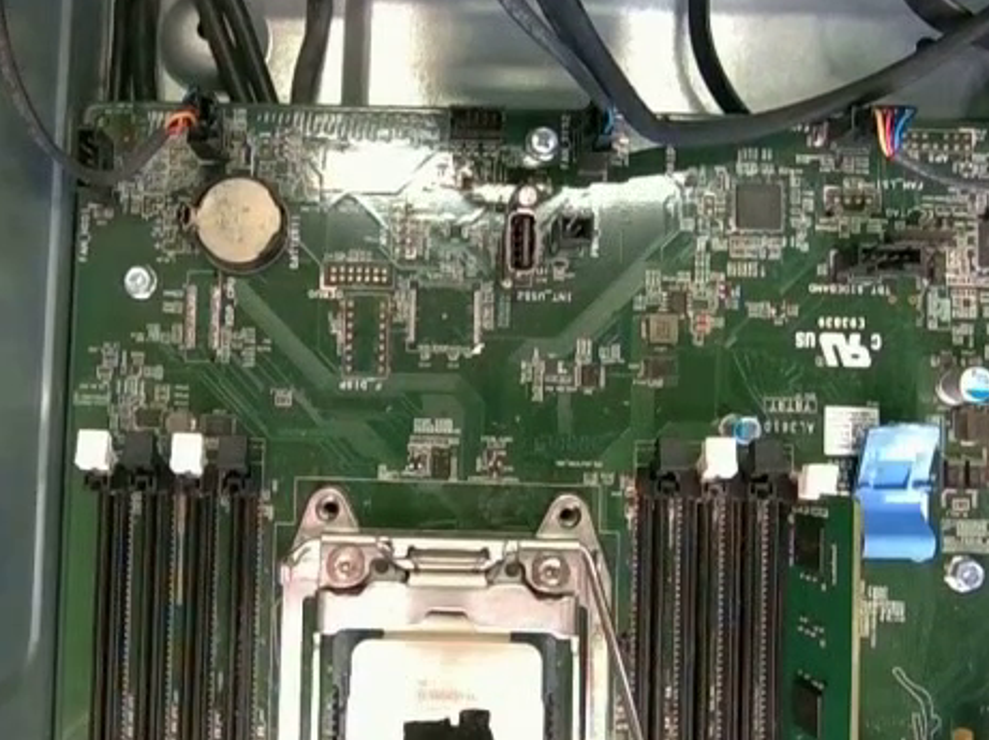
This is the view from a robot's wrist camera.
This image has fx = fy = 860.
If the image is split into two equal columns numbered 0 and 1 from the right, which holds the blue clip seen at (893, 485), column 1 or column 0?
column 0
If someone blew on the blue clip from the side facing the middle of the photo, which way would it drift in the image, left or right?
right
